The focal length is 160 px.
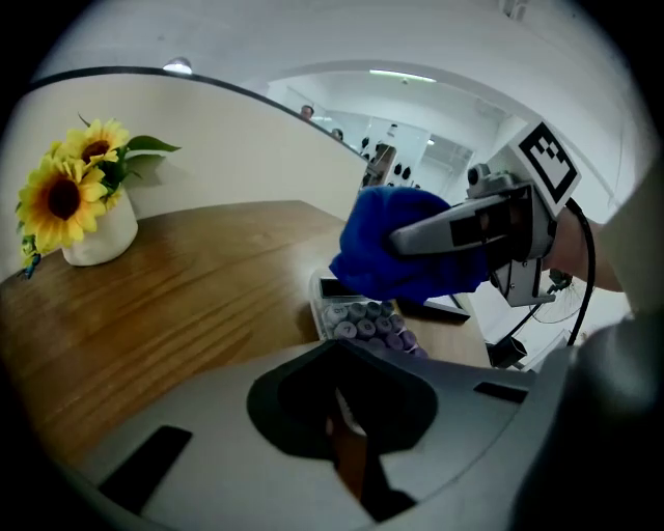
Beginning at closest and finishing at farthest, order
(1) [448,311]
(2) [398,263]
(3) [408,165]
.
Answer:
(2) [398,263] → (1) [448,311] → (3) [408,165]

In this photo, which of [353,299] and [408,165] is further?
[408,165]

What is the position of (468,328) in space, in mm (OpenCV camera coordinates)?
(248, 121, 223)

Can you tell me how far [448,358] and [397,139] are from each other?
12.008 feet

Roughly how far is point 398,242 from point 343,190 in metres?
0.76

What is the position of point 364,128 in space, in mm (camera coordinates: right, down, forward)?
(661, -2877, 2678)

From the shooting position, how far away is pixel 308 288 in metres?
0.19

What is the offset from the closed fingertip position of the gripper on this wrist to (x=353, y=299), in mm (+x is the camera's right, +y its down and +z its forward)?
(14, -14, 58)

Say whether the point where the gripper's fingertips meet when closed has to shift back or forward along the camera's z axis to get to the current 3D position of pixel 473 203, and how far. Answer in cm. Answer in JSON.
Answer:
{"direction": "back", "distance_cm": 2.1}

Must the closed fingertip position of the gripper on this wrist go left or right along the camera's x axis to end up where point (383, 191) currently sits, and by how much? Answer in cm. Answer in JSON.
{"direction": "right", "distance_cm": 3.8}

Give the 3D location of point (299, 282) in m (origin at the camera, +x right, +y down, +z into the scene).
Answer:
(-0.044, 0.025, 0.197)

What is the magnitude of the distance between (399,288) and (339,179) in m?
0.71

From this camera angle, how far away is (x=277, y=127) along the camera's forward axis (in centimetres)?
31.7

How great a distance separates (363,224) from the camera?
0.14 meters

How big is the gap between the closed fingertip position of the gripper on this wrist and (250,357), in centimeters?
7.9

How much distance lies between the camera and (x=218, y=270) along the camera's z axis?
0.17 metres

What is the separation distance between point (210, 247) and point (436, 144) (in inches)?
151.97

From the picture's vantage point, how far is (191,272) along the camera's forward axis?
0.15m

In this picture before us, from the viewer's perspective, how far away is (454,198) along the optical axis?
2515 millimetres

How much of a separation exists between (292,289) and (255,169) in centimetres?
34.9

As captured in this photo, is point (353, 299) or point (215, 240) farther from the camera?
point (215, 240)

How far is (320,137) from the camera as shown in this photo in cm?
45.3

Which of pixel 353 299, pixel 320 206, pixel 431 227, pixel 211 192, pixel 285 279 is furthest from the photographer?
pixel 320 206

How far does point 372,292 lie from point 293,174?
0.47 metres

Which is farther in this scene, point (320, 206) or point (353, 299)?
point (320, 206)

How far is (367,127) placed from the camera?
263.9 centimetres

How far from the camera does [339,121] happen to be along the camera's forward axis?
2815mm
